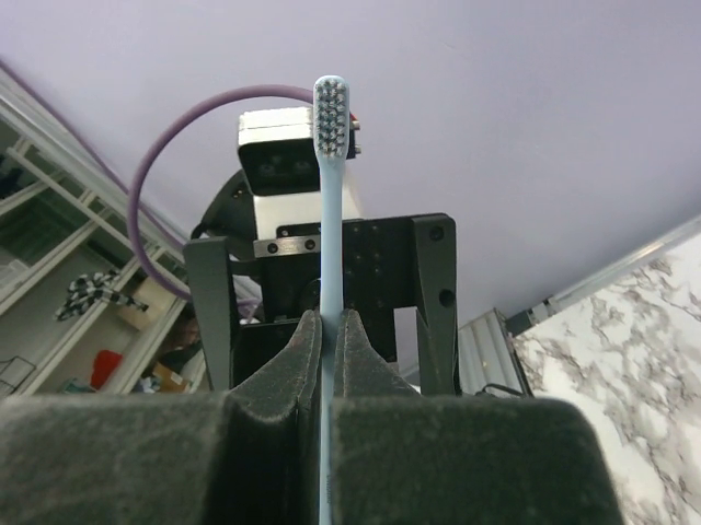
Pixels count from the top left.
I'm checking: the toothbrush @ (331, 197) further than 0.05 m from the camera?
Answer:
yes
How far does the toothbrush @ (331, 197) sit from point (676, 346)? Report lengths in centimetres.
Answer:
54.1
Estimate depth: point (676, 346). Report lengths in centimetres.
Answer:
49.3
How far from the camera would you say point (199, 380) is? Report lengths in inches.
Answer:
96.1
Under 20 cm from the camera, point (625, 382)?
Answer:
no
